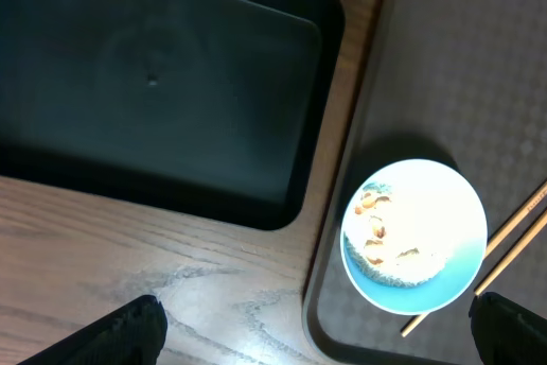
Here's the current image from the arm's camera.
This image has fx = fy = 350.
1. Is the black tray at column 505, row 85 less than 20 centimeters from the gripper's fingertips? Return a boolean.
False
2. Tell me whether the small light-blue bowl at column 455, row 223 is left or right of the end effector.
right
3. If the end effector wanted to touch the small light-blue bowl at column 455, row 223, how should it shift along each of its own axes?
Right by 11.9 centimeters, then down by 8.1 centimeters, then forward by 18.0 centimeters
